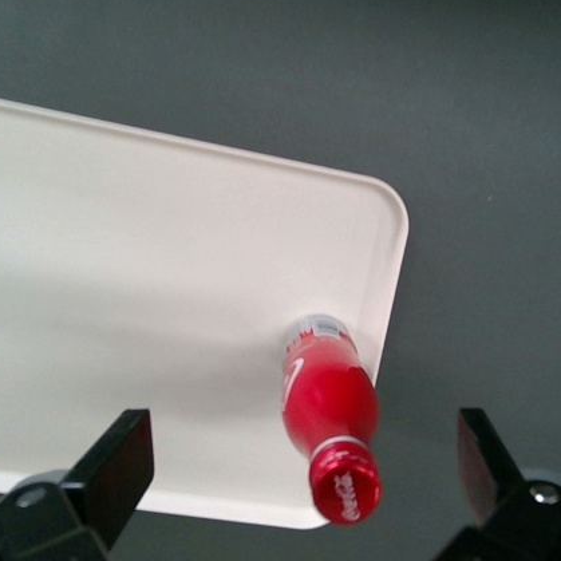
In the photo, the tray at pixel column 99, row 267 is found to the left of the gripper.
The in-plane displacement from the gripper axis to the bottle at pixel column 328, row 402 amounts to 0.8 cm right and 3.4 cm down.
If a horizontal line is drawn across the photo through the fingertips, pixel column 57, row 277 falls above it.
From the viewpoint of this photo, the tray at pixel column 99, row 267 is 34.2 cm away.
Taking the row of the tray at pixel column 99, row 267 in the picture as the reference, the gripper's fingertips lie below it.
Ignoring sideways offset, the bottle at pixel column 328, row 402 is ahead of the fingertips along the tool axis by 8.4 cm.
